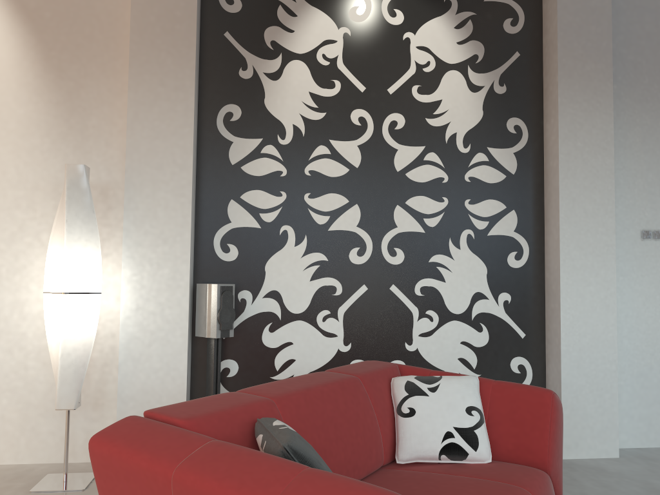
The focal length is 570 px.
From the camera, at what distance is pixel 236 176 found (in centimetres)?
375

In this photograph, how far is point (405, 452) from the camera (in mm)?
2384

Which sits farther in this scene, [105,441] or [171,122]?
[171,122]

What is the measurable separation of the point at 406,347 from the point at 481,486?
176 cm

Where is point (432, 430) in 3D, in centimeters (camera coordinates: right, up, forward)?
(43, -77, 240)

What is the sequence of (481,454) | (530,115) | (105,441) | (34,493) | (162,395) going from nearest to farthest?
(105,441), (481,454), (34,493), (162,395), (530,115)

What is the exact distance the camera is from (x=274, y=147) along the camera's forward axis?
379 centimetres

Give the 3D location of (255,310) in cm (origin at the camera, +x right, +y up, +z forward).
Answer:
(-48, -41, 372)

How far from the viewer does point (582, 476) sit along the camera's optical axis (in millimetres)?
3390

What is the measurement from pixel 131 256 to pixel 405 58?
225cm

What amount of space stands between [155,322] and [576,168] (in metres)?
2.91

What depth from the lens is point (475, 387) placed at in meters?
2.55

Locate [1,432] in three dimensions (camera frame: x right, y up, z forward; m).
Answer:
(-2.00, -1.13, 3.48)

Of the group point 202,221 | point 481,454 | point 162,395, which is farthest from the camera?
point 202,221

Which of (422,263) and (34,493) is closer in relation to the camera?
(34,493)

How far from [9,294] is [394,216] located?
2.49 metres

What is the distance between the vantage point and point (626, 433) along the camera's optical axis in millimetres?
3999

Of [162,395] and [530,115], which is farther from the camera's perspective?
[530,115]

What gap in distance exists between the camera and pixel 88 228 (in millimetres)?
3221

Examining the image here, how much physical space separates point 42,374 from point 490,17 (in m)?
3.82

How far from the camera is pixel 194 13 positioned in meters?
3.58

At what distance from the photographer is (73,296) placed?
313 cm

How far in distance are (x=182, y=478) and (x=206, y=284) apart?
7.06 ft
